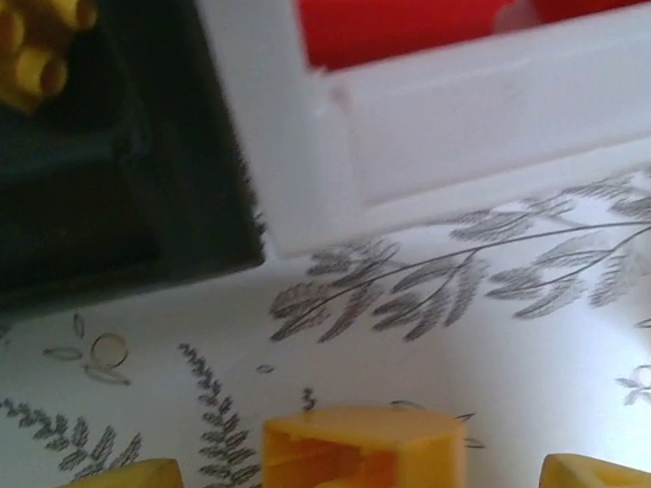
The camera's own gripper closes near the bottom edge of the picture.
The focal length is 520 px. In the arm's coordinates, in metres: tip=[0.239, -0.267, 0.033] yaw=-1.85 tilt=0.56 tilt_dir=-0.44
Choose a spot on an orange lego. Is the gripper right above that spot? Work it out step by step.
Orange lego: at (363, 482)
Going straight down, the gripper lands at: (361, 480)
Gap right in the picture ≈ -0.001 m
Gap up in the picture ≈ 0.002 m
Picture right, in the arm's axes = (cos(yaw), sin(yaw)) = (cos(-1.85), sin(-1.85)) = (-0.276, -0.961)
Picture up, in the arm's axes = (-sin(yaw), cos(yaw)) = (0.961, -0.276)
Move = gap right × picture right + gap up × picture up = -0.001 × (-0.276, -0.961) + 0.002 × (0.961, -0.276) = (0.002, 0.000) m
Target = tip + move = (0.239, -0.267) + (0.002, 0.000) = (0.241, -0.267) m
Length of the move = √(0.002² + 0.000²) = 0.002 m
Lined up (within 0.02 m)? 0.002 < 0.02, so yes
